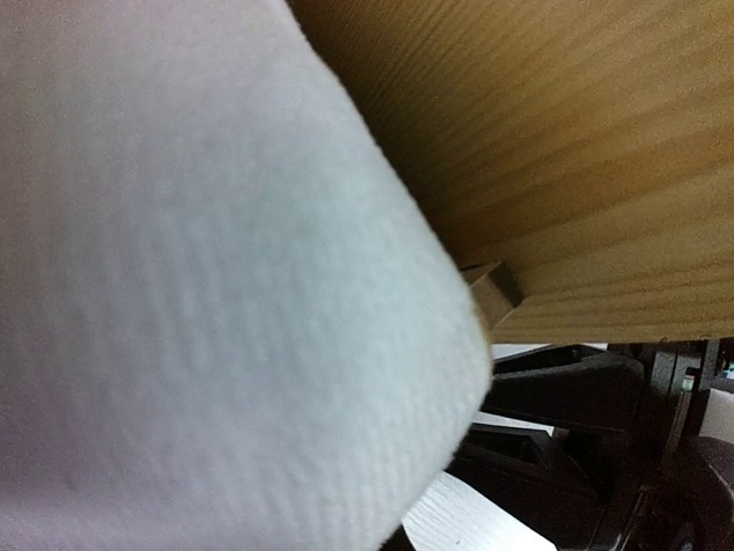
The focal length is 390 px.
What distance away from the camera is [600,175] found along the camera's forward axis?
47 mm

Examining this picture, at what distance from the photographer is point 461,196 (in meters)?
0.07

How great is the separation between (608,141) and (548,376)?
0.08 meters

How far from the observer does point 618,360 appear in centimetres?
10.0

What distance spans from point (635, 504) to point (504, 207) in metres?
0.10

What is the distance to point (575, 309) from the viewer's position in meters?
0.06

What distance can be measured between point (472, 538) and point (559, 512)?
9.8 cm

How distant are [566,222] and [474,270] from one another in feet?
0.08

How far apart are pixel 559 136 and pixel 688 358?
3.67 inches

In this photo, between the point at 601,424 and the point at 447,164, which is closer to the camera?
the point at 447,164

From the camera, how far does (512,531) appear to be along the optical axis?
17.8 centimetres

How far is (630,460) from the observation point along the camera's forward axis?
91 millimetres

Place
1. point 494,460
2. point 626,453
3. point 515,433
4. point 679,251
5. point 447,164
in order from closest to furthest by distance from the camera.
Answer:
point 679,251 → point 447,164 → point 626,453 → point 494,460 → point 515,433

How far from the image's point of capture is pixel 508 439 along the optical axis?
0.470 ft

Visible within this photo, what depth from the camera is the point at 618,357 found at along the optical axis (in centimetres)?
10.3

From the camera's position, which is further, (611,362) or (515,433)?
(515,433)

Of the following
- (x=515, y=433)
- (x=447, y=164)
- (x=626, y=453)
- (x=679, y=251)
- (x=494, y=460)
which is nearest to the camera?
(x=679, y=251)

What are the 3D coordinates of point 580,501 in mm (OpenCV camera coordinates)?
(65, 69, 94)

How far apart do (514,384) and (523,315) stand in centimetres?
4.7

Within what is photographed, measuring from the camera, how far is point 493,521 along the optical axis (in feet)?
0.57

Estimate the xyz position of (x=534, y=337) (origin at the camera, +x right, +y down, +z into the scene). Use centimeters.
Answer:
(3.4, 1.3, 7.5)

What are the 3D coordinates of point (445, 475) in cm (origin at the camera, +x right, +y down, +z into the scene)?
(3.8, 9.5, 16.9)

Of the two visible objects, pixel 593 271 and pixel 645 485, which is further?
pixel 645 485
